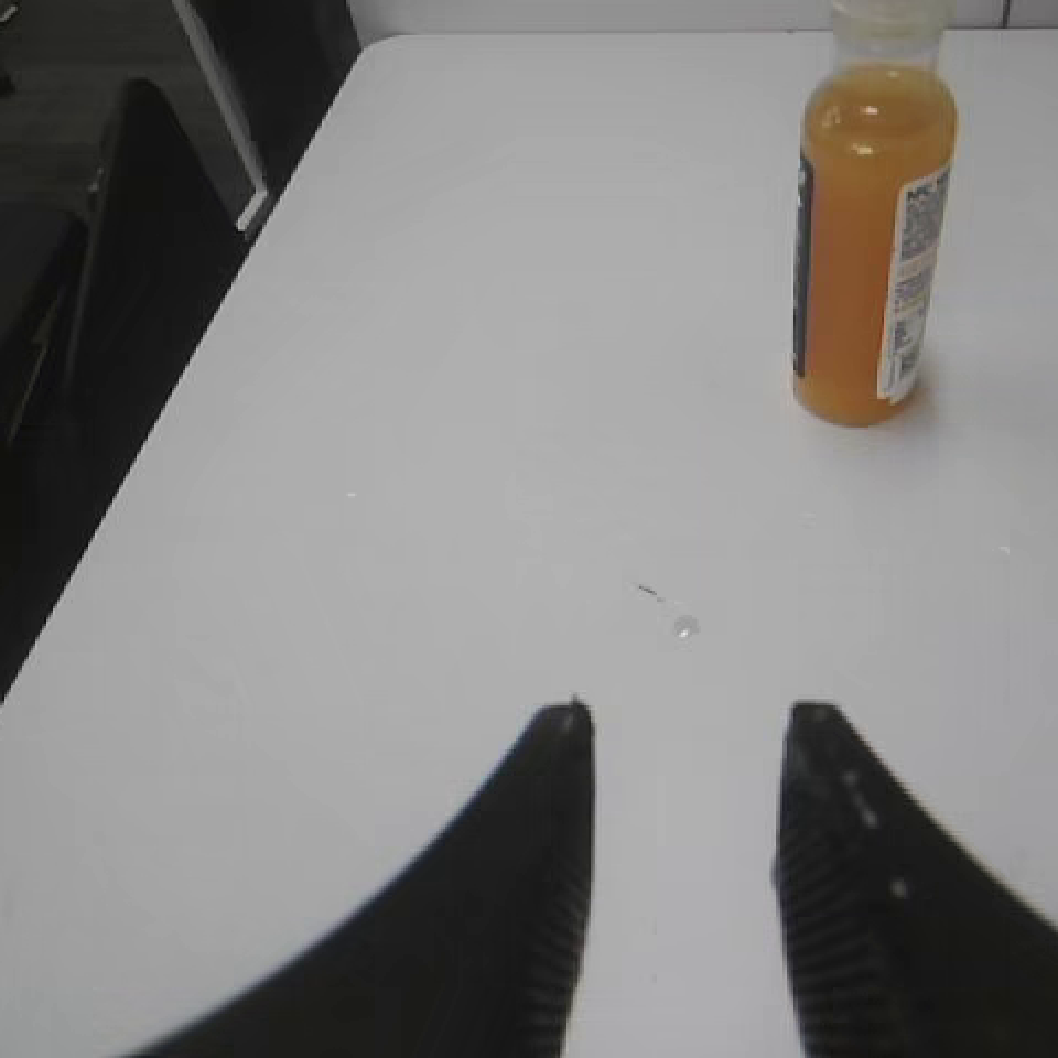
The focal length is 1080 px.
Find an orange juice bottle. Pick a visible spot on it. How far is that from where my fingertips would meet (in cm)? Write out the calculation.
Where the fingertips would meet: at (682, 789), depth ≈ 12.0 cm
Orange juice bottle: at (880, 120), depth ≈ 34.2 cm
Forward = object depth − fingertip depth = 34.2 − 12.0 = 22.2 cm
Right of the fingertips ≈ 6.6 cm
Down from the fingertips ≈ -15.1 cm
Distance = √(forward² + right² + down²) = √(22.2² + 6.6² + (-15.1)²) = 27.6 cm
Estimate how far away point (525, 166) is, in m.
0.582
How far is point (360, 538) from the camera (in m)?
0.434
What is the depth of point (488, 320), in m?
0.508
